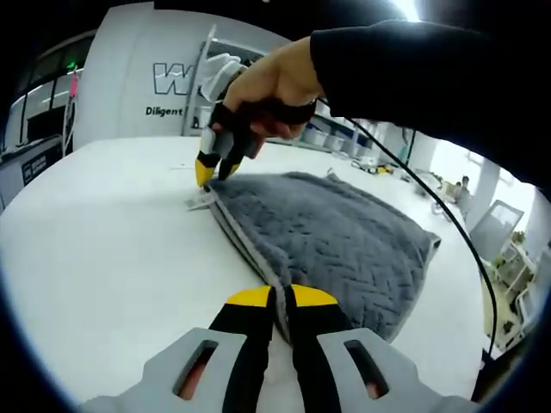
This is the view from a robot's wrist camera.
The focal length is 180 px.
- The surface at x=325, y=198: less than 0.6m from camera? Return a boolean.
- true
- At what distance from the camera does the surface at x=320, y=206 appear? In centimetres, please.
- 26cm
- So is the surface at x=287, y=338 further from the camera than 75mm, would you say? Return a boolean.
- true
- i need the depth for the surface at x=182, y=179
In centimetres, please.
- 30cm
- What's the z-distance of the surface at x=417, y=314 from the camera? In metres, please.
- 0.12m
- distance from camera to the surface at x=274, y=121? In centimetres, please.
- 21cm
